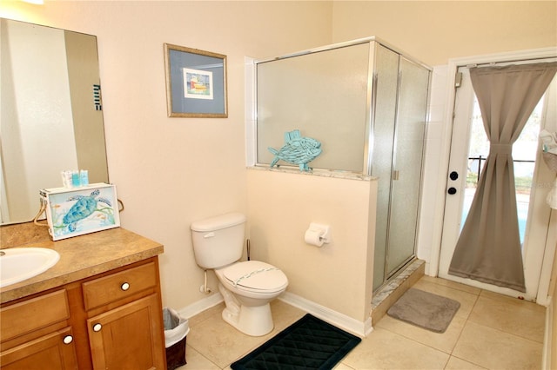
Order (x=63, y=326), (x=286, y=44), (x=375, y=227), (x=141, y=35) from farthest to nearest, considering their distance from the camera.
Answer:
(x=286, y=44) > (x=375, y=227) > (x=141, y=35) > (x=63, y=326)

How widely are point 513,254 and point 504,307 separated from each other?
1.43ft

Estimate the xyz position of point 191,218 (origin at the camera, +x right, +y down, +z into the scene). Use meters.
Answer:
(-0.63, 0.24, 2.41)

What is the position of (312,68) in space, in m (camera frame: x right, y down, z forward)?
(0.24, -0.85, 2.38)

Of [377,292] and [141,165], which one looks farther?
[377,292]

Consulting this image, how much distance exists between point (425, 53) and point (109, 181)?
2752 millimetres

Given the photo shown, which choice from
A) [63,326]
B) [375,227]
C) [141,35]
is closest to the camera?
[63,326]

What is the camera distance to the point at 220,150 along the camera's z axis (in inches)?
99.7

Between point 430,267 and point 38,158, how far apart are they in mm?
3216

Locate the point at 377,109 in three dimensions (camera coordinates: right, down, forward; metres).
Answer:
(0.65, -0.50, 2.19)

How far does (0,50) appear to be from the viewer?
152cm

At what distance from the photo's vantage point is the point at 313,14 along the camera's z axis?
3191 millimetres

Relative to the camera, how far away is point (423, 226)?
319 cm

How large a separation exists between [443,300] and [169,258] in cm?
223

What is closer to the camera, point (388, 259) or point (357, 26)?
point (388, 259)

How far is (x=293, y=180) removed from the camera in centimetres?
248

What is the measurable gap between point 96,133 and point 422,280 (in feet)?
9.71

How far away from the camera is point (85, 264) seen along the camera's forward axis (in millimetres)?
1359

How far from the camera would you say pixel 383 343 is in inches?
86.9

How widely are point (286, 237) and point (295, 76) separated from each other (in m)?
1.24

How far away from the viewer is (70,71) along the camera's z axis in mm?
1740

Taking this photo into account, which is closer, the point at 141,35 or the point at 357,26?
the point at 141,35

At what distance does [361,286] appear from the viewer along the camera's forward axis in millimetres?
2244
